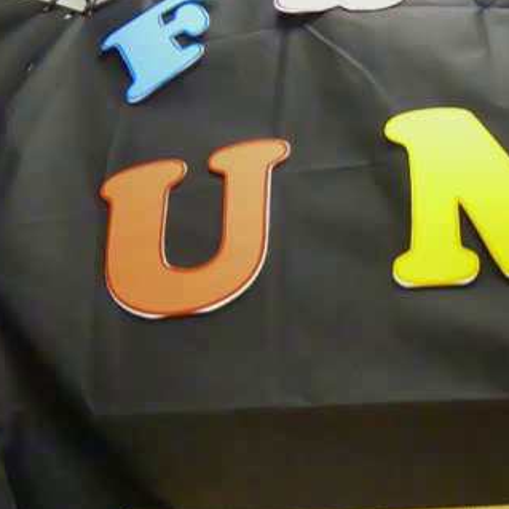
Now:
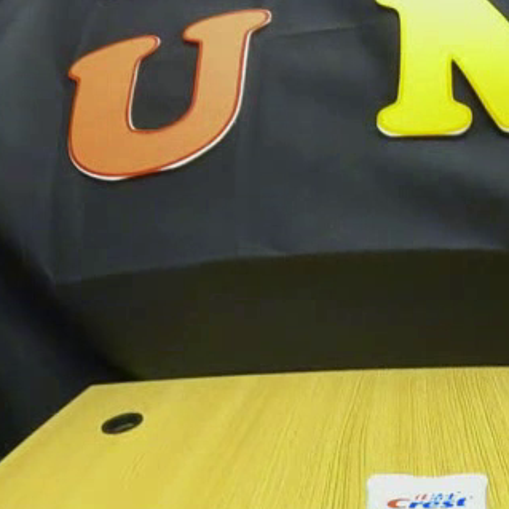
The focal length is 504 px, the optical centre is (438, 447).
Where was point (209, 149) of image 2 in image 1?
[240, 293]
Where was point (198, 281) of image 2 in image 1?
[233, 424]
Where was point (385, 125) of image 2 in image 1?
[400, 274]
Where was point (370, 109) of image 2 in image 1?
[387, 257]
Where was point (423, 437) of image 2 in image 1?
out of view
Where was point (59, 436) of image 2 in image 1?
out of view
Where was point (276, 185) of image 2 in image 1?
[303, 335]
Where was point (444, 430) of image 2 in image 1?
out of view
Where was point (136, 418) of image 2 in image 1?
out of view
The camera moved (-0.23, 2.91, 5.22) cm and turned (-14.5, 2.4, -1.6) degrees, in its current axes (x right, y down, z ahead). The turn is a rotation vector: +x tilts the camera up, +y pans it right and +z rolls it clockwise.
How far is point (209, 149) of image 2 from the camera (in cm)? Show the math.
Same point in image 1: (240, 293)
Lens distortion: too large to triangulate
Depth by eye ≈ 44.8 cm
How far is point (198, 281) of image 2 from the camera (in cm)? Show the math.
Same point in image 1: (233, 424)
Lens distortion: too large to triangulate
Depth by eye ≈ 50.3 cm
